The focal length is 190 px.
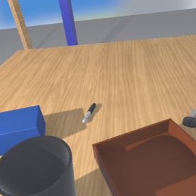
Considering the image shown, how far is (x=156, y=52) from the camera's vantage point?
0.586 m

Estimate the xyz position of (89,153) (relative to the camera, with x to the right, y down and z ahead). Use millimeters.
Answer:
(-13, 85, 282)

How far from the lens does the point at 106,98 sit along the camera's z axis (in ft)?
1.338

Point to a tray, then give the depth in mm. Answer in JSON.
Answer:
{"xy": [168, 183], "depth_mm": 225}

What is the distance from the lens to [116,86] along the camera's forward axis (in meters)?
0.447

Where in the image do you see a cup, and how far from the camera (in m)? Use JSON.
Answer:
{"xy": [37, 175], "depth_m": 0.209}

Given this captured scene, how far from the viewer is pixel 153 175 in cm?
23.7

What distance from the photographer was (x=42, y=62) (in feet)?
2.063

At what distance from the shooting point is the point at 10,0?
97.58 inches

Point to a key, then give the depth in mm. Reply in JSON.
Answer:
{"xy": [191, 119], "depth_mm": 318}

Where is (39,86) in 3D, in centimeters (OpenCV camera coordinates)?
(-14.7, -2.8, 49.0)

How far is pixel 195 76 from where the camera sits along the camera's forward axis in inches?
17.61

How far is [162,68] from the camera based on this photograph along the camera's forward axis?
49.7 centimetres

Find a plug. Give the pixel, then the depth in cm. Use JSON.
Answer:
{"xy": [89, 112], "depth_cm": 36.0}
